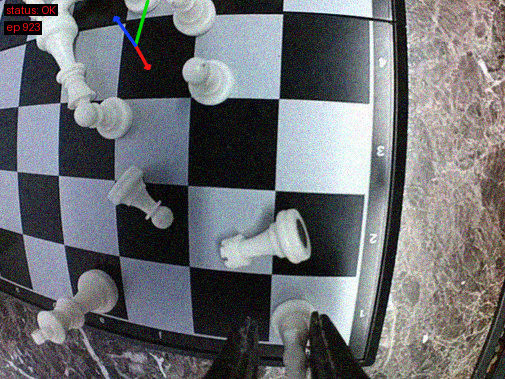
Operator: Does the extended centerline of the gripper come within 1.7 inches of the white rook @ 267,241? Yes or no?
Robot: yes
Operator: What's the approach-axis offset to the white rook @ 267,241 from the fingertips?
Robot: approximately 0.6 inches
